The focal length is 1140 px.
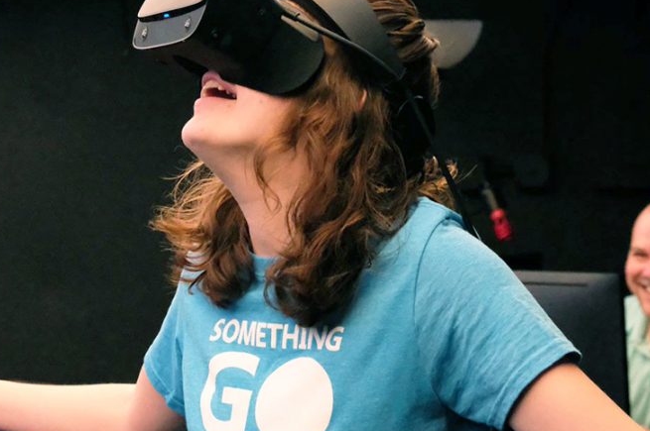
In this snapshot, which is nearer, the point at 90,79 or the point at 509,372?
the point at 509,372

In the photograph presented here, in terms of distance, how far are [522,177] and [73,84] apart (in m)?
1.85

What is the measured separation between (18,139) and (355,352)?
393 cm

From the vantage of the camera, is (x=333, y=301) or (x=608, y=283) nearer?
(x=333, y=301)

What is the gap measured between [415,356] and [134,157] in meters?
3.68

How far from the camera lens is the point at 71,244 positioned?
463 cm

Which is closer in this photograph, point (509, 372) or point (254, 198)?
point (509, 372)

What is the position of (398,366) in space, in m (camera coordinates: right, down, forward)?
(0.06, 0.12, 0.94)

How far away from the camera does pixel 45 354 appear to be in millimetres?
4664

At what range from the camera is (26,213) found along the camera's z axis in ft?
15.3

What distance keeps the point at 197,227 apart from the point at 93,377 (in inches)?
140

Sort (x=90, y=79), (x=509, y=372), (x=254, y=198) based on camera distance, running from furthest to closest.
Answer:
1. (x=90, y=79)
2. (x=254, y=198)
3. (x=509, y=372)

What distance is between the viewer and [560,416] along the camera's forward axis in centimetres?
87

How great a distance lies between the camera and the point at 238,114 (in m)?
1.04

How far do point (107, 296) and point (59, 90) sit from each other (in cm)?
86

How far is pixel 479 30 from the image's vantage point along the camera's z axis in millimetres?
3171

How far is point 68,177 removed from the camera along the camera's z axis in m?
4.60

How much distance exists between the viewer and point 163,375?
1193mm

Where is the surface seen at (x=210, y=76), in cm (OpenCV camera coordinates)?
(-11, -13, 107)

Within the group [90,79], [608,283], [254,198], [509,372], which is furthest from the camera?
[90,79]

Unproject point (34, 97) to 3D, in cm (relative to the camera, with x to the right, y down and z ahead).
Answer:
(-119, -48, 463)

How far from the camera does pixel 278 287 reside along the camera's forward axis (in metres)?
1.02

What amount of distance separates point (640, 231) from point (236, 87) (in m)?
2.19
